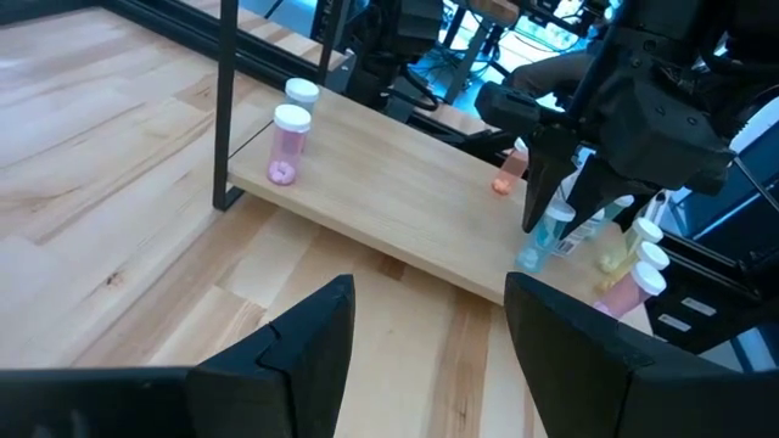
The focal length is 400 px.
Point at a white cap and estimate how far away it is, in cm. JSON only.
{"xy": [290, 116], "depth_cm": 28.7}
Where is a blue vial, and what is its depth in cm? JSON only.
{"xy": [533, 254], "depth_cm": 34.4}
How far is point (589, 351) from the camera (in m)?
0.067
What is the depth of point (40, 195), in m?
0.292
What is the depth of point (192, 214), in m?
0.327
